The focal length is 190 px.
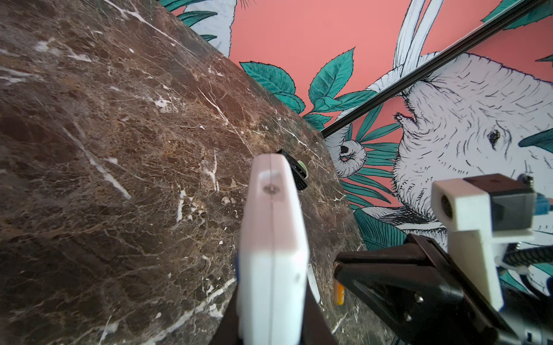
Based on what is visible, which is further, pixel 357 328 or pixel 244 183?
pixel 357 328

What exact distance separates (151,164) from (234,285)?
174 millimetres

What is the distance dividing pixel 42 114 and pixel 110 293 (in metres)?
0.162

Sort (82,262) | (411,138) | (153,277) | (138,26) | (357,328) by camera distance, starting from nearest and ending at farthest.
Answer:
(82,262) < (153,277) < (138,26) < (357,328) < (411,138)

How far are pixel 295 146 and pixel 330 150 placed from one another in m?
0.417

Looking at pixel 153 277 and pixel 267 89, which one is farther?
pixel 267 89

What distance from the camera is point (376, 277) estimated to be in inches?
6.75

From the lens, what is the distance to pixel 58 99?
0.190 meters

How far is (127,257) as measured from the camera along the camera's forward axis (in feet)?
0.587

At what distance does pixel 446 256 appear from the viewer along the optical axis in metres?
0.186

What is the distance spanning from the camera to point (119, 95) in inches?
9.42

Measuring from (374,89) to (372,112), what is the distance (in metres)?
0.094

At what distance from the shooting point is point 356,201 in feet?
2.709

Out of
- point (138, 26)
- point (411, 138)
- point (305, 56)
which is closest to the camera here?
point (138, 26)

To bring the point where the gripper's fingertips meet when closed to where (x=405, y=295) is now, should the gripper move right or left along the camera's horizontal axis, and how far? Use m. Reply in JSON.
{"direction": "right", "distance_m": 0.119}

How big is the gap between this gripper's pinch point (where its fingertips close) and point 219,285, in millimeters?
173

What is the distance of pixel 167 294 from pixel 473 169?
0.868 metres

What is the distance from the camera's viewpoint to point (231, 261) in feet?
0.852

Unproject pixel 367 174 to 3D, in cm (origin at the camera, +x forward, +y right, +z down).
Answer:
(81.9, 40.8, 3.2)

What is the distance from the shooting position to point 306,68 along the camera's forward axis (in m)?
0.646

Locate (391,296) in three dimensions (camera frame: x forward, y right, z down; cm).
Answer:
(18.4, 11.5, 11.6)

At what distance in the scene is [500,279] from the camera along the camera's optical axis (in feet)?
0.477

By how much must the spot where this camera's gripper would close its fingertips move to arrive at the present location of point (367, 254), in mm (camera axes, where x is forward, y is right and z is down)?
(97, 97, 30)

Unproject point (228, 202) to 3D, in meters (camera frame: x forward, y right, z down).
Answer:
(0.300, -0.065, 0.052)

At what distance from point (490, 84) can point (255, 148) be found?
811 mm

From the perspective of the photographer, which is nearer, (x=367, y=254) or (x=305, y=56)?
(x=367, y=254)

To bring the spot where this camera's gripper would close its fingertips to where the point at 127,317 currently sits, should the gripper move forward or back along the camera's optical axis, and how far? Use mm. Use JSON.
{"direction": "forward", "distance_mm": 68}
